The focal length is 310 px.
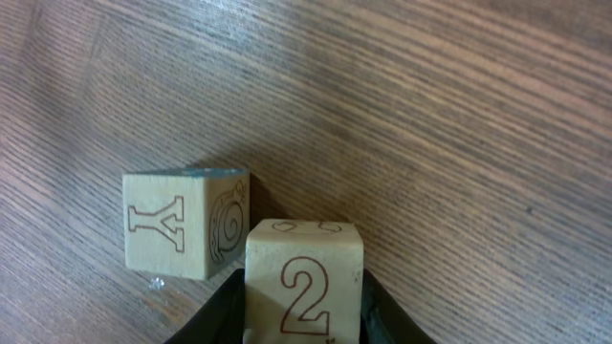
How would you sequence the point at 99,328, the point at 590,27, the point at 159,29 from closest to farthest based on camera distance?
the point at 590,27, the point at 159,29, the point at 99,328

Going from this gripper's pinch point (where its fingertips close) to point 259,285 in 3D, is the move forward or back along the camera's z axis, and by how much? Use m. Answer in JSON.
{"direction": "back", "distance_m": 0.017}

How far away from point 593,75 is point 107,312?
196mm

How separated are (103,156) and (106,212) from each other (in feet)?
0.079

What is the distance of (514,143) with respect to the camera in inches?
3.60

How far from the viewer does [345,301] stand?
0.076m

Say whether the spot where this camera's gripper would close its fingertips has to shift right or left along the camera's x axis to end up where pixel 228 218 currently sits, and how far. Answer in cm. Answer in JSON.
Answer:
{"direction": "left", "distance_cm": 2.3}

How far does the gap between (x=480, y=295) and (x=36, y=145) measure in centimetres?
18.8

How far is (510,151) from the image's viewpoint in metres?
0.092

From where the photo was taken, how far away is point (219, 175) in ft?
0.314

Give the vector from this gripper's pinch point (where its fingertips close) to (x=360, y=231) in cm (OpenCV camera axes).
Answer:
(1.9, -1.4, 1.0)

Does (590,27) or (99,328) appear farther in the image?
(99,328)

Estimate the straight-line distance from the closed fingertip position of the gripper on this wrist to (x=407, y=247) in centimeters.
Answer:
3.7

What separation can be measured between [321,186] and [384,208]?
0.022m

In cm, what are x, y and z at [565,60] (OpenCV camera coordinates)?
(7.4, -3.1, 8.7)

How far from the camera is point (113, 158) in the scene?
129mm

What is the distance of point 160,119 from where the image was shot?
12.1cm

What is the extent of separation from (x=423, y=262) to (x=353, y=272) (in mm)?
37

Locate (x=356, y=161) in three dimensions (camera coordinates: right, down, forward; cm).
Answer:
(1.8, -0.3, 10.4)

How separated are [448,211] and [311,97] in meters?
0.058

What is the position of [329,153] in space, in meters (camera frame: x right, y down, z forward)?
(0.009, -0.006, 0.106)

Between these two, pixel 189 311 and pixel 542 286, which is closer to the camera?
pixel 542 286

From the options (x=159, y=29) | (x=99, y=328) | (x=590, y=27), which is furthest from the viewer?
(x=99, y=328)

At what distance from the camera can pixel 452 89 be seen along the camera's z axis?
0.094 meters

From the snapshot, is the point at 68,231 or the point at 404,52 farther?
the point at 68,231

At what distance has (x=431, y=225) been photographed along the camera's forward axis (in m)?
0.099

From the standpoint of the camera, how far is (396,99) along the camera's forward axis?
99 millimetres
